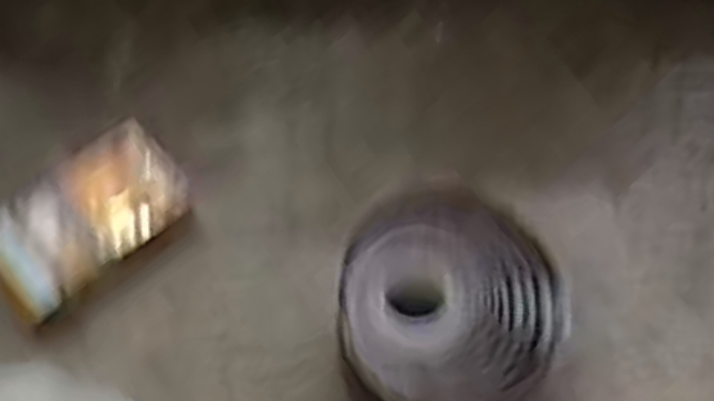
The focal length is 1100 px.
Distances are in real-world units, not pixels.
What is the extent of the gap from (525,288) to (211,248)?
0.170 meters

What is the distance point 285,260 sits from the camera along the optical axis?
23.20 inches

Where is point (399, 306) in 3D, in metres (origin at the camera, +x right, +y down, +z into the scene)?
(0.020, 0.050, 0.519)

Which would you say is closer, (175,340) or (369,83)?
(175,340)

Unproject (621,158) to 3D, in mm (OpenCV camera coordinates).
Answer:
(147, -23, 621)

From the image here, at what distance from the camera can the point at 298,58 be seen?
2.120 feet

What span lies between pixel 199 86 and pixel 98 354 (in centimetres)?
16.8

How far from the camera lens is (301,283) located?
584 millimetres

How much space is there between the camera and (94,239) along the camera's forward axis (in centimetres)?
57.0

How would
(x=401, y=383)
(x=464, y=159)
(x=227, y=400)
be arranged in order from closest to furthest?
(x=401, y=383), (x=227, y=400), (x=464, y=159)

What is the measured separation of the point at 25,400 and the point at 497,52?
0.321 metres

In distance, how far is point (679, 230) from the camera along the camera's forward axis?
1.986 ft

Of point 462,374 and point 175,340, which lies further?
point 175,340

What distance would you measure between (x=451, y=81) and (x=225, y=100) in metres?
0.130

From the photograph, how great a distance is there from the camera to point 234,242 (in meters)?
0.590

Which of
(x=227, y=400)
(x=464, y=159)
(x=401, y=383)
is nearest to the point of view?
(x=401, y=383)

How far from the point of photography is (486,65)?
0.634 meters

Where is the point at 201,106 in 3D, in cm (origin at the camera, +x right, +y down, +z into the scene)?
(-8.9, -5.4, 62.7)

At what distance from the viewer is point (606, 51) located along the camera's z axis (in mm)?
633

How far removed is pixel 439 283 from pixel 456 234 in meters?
0.026

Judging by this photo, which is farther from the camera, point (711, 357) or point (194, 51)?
point (194, 51)

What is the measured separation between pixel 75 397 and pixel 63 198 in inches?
4.62

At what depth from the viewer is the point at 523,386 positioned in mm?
506
